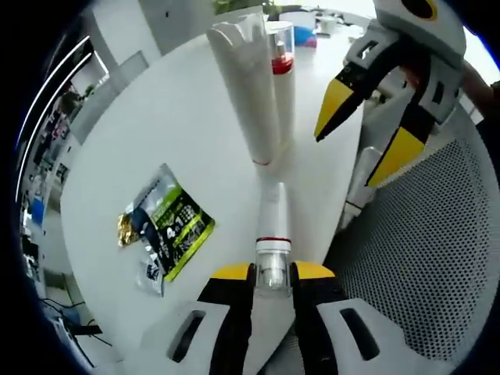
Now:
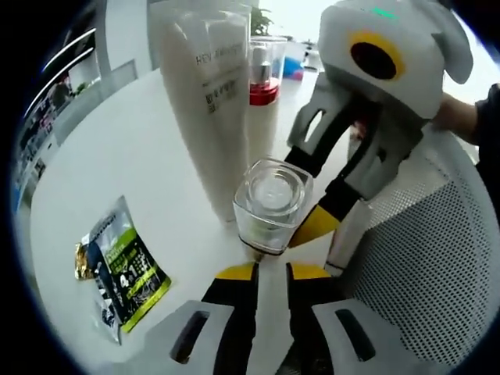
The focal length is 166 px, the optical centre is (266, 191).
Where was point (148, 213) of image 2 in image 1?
[191, 171]
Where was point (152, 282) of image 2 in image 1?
[198, 227]
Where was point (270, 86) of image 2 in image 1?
[286, 59]
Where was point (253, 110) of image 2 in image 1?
[276, 78]
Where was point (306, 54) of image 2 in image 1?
[317, 21]
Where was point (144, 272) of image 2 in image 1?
[191, 219]
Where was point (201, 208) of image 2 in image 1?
[239, 160]
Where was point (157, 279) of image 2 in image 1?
[202, 224]
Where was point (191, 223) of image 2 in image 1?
[231, 173]
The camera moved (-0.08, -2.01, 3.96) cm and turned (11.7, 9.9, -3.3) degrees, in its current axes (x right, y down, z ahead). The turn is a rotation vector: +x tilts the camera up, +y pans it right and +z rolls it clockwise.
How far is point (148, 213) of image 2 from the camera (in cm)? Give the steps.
Match in image 1: (191, 171)
Lens distortion: too large to triangulate
Depth ≈ 17.1 cm
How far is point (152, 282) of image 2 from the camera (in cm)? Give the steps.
Match in image 1: (198, 227)
Lens distortion: too large to triangulate
Depth ≈ 12.7 cm
